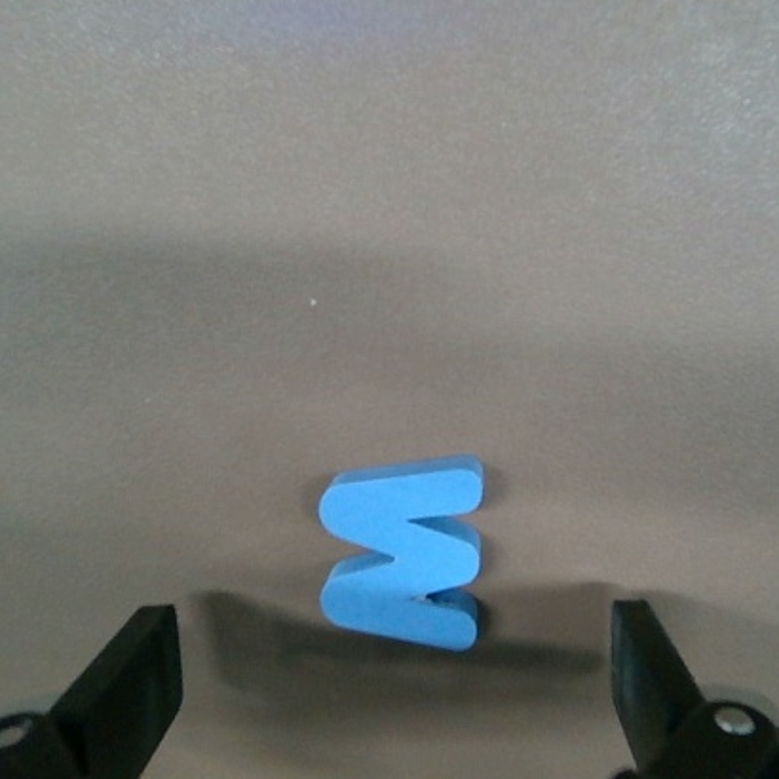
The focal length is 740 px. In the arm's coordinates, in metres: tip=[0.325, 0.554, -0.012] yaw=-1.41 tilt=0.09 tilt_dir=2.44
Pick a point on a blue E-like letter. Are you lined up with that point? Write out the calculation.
Blue E-like letter: at (396, 512)
Spot straight below the gripper: (396, 612)
Offset right in the image ≈ 0.003 m
Offset up in the image ≈ 0.031 m
Image right, in the arm's axes = (cos(yaw), sin(yaw)) = (cos(-1.41), sin(-1.41)) = (0.160, -0.987)
Image up, in the arm's axes = (-sin(yaw), cos(yaw)) = (0.987, 0.160)
Move = offset right × image right + offset up × image up = 0.003 × (0.160, -0.987) + 0.031 × (0.987, 0.160) = (0.031, 0.002) m
New position = tip + move = (0.325, 0.554) + (0.031, 0.002) = (0.356, 0.556) m
Distance to move = √(0.031² + 0.002²) = 0.031 m
Lined up (within 0.02 m)? 0.031 ≥ 0.02, so no
